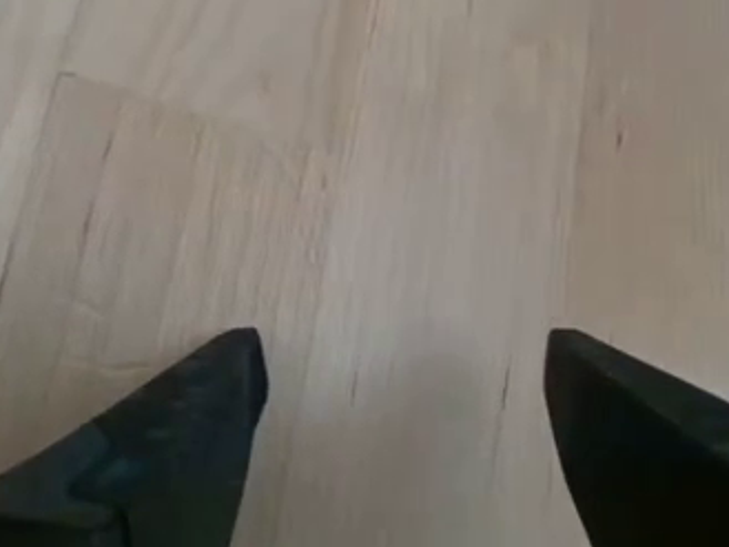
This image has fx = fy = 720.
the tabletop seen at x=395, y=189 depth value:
4.9 inches
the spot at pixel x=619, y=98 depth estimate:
5.8 inches
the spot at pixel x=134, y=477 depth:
2.5 inches
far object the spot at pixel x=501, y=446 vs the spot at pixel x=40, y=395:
The spot at pixel x=501, y=446
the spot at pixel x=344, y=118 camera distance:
4.8 inches
